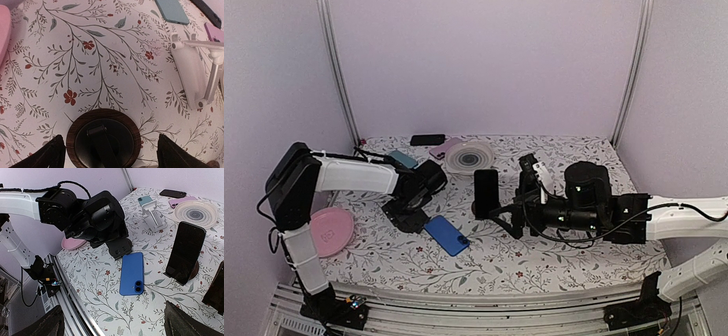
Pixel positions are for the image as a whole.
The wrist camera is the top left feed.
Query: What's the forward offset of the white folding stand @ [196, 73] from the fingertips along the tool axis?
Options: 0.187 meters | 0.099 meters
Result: 0.099 meters
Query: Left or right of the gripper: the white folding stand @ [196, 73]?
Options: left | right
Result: right
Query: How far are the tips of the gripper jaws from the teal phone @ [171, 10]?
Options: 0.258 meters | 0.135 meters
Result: 0.258 meters
